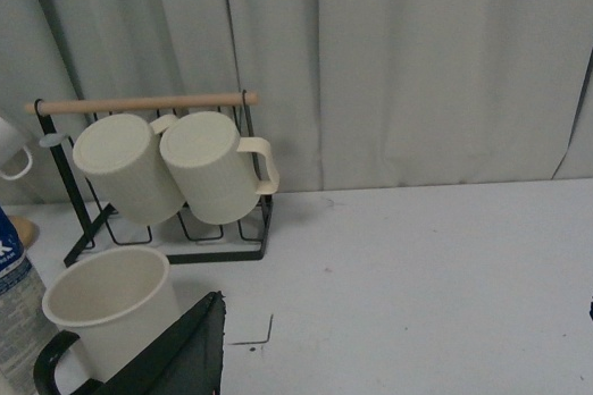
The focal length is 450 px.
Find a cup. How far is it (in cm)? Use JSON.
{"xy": [206, 153], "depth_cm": 41.7}
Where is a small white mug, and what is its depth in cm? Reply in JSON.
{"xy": [117, 156], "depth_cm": 41.4}
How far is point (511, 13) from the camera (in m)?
0.495
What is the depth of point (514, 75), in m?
0.541
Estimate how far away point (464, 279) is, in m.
0.480
